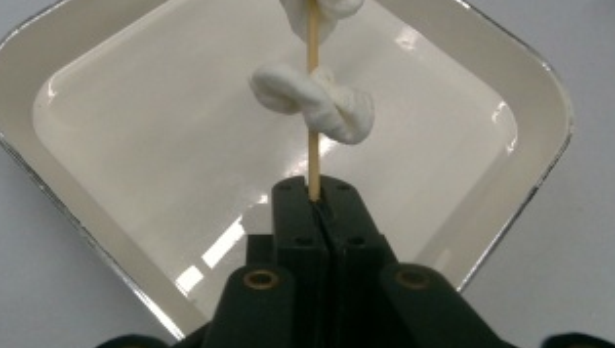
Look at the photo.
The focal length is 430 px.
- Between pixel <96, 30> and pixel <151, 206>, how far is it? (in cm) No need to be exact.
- My estimate is 7 cm.
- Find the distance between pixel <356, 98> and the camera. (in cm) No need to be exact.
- It's about 10 cm away.
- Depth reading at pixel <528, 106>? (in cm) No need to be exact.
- It's about 16 cm away.
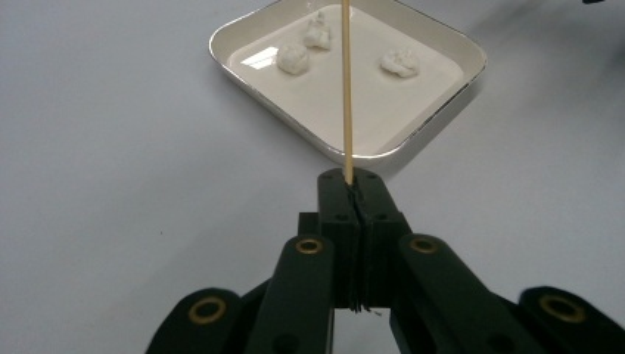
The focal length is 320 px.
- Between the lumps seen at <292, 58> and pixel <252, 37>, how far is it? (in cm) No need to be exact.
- My estimate is 5 cm.
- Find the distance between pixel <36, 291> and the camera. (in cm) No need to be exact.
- It's about 14 cm away.
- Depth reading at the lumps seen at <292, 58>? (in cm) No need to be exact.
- It's about 21 cm away.
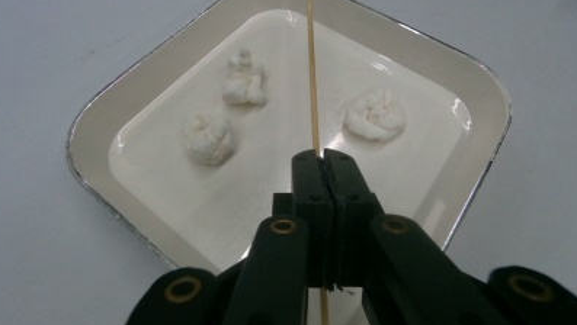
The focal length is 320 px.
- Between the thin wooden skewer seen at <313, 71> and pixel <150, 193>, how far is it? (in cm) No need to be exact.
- My estimate is 10 cm.
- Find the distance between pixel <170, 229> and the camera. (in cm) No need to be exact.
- It's about 13 cm away.
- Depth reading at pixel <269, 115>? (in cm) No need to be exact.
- It's about 15 cm away.
